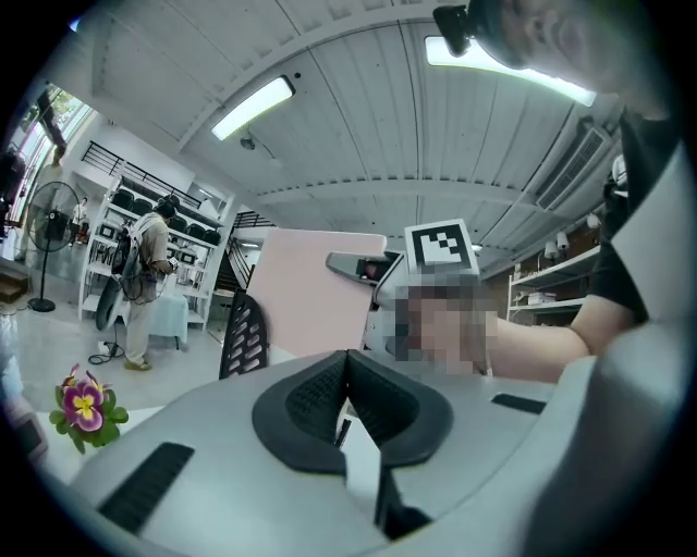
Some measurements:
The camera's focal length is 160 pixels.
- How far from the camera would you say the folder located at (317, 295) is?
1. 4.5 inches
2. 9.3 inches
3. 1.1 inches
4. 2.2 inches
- 2
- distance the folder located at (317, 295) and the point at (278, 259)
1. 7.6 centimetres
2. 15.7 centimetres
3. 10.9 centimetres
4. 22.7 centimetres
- 3
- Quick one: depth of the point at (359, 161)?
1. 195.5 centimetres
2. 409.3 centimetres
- 1
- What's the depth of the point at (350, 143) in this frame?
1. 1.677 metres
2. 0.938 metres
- 1
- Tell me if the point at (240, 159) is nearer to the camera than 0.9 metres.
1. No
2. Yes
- 1
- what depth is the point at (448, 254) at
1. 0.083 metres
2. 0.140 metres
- 2
